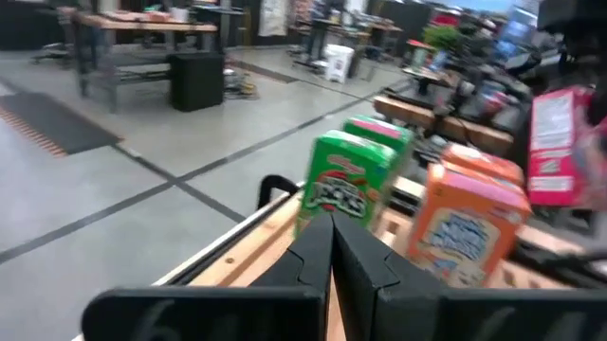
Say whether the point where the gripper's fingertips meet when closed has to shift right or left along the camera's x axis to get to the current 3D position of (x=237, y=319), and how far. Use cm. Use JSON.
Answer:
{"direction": "left", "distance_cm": 1.8}

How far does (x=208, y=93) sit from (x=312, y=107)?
1.32 m

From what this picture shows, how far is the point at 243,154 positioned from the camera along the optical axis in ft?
8.66

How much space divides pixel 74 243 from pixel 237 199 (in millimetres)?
909

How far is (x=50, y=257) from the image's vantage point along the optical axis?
1427 millimetres

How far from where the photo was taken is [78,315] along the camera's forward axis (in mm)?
1216

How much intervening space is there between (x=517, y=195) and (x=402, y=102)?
1645 millimetres

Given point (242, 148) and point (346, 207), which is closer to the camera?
point (346, 207)

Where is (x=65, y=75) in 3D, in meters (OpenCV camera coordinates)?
(-2.874, -1.176, 3.641)

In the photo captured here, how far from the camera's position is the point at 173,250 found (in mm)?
1585

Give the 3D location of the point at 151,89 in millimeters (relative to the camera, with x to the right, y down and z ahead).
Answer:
(-1903, -1033, 3765)

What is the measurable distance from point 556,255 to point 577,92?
1.405 feet

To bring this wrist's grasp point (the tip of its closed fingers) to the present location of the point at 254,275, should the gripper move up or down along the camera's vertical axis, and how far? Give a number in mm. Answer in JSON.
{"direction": "down", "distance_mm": 78}

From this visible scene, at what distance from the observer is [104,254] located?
1.49 meters

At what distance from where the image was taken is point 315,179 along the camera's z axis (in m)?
0.30

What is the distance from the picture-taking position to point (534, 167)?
330 mm

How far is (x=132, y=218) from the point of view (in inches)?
68.48

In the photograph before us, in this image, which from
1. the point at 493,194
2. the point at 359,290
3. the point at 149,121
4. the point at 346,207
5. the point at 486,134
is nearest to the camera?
the point at 359,290

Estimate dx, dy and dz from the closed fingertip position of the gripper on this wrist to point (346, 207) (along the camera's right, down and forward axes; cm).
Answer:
(2.9, 1.4, 18.2)

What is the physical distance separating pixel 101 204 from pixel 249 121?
180.3 cm

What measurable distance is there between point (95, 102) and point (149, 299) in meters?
3.81

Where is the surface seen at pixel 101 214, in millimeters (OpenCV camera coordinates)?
(-1162, 236, 1730)

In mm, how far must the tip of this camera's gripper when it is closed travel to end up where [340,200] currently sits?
185

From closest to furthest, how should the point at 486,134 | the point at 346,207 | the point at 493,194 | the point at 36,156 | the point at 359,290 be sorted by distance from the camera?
the point at 359,290 < the point at 493,194 < the point at 346,207 < the point at 486,134 < the point at 36,156

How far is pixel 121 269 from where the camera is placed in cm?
143.1

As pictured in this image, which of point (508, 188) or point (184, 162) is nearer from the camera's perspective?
point (508, 188)

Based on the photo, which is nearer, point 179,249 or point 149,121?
point 179,249
